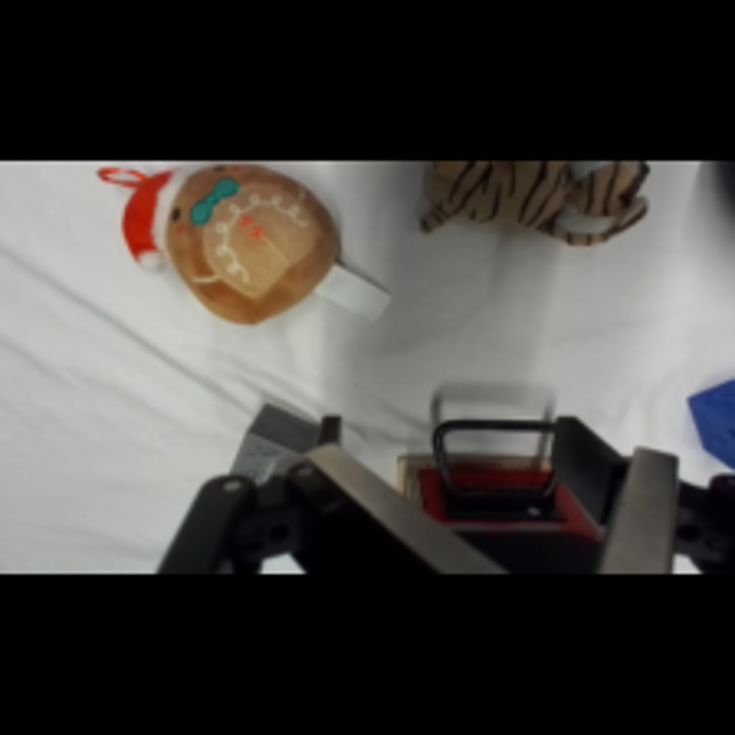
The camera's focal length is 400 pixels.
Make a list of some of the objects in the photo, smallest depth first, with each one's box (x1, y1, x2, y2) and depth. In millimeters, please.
- gingerbread plush toy: [98, 164, 338, 325]; 231 mm
- tiger plush toy: [423, 161, 650, 246]; 243 mm

